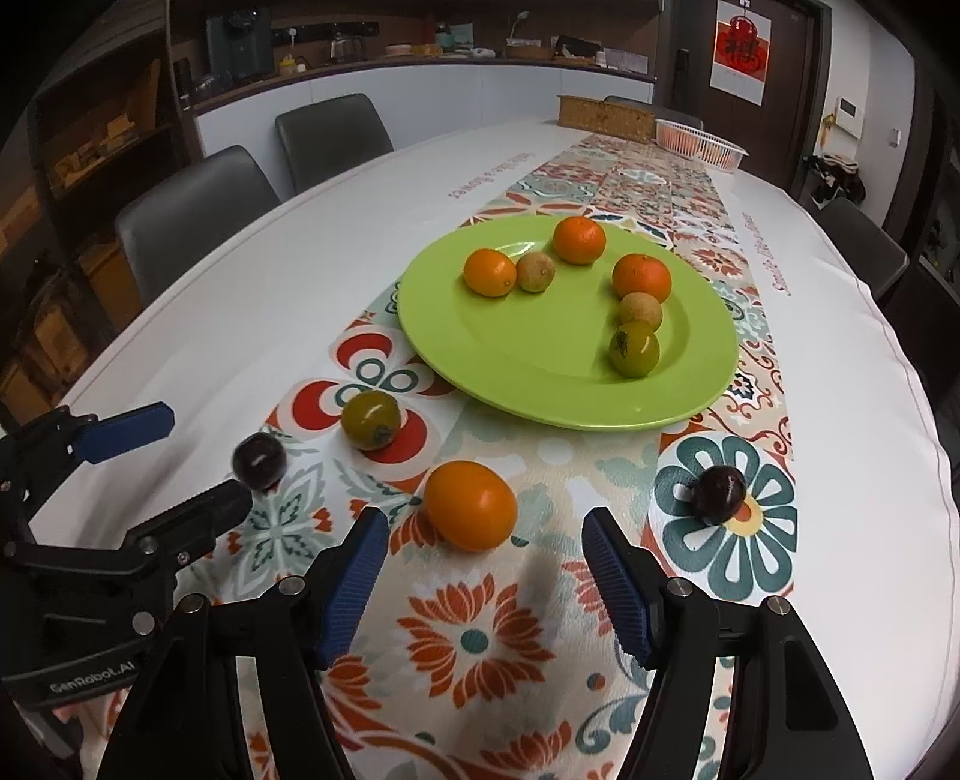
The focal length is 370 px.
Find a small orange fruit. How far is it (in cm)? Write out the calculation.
Position in the image: (468, 502)
Endpoints: (437, 467), (502, 542)
Size in pixels = √((502 - 437)² + (542 - 467)²) = 99 px
Physical size ≈ 3.7 cm
Distance from the camera = focal length · physical size / size in pixels = 370 · 3.7 / 99 = 13.8 cm
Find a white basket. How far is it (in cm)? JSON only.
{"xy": [688, 141], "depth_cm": 62.9}
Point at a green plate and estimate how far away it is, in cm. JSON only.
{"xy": [531, 356], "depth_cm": 20.2}
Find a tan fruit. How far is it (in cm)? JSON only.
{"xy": [534, 269], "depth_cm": 22.3}
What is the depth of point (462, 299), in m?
0.23
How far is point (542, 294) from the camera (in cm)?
23.9
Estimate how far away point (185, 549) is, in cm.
8.2
